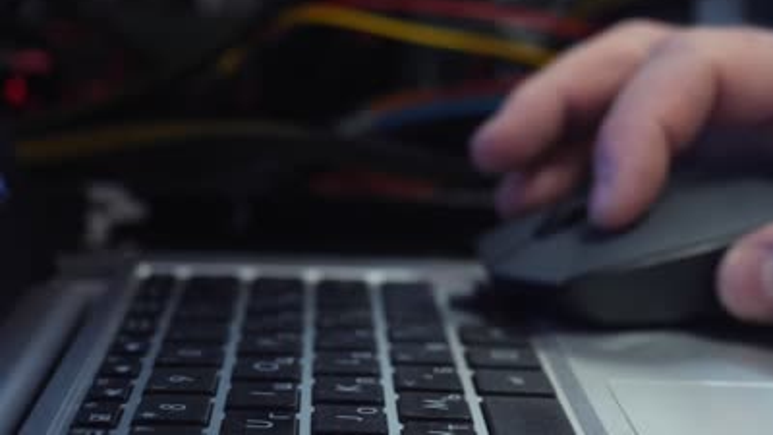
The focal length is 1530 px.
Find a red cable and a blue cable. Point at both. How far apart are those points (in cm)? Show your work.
Red cable: pixel (464, 10), depth ≈ 58.7 cm
Blue cable: pixel (437, 113), depth ≈ 57.2 cm
Offset across the image ≈ 4.1 cm
Depth offset = 58.7 − 57.2 = 1.5 cm
Total distance = √(offset across the image² + depth offset²) = √(4.1² + 1.5²) = 4.4 cm
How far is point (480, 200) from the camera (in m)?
0.562
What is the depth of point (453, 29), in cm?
58.5
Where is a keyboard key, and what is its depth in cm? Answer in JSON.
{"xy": [172, 410], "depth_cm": 37.3}
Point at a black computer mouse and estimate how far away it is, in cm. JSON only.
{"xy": [642, 250], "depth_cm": 43.4}
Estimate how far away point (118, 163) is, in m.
0.542
